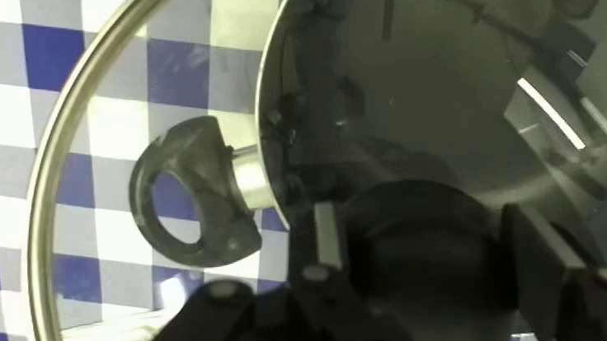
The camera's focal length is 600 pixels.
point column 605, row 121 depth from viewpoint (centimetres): 21.1
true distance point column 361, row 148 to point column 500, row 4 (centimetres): 6.8
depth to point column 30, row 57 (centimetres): 40.1
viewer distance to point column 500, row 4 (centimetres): 20.6
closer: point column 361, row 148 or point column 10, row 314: point column 361, row 148
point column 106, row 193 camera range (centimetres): 44.2
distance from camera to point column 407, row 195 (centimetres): 17.1
